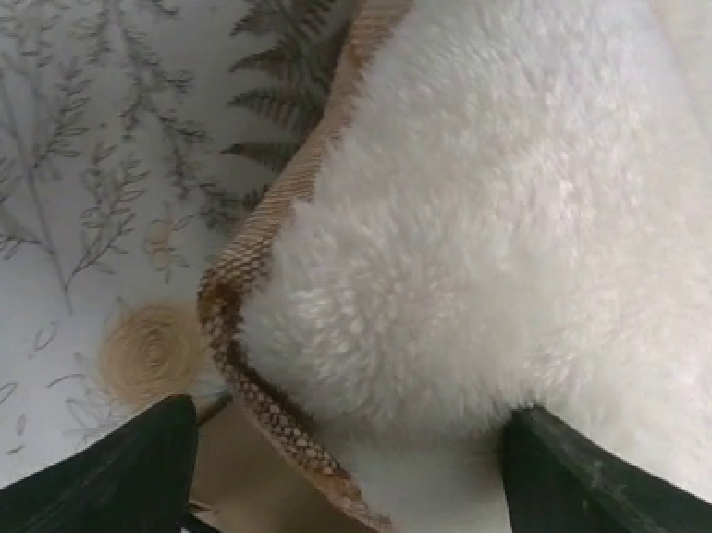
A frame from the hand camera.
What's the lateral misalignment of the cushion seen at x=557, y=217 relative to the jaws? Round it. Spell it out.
four centimetres to the right
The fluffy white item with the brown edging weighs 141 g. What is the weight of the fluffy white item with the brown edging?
The fluffy white item weighs 141 g.
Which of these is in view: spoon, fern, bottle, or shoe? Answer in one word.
Fern
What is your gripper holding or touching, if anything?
My gripper appears to be touching a fluffy white item with a brown woven edge.
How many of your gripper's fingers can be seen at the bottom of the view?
Two of my gripper's fingers can be seen.
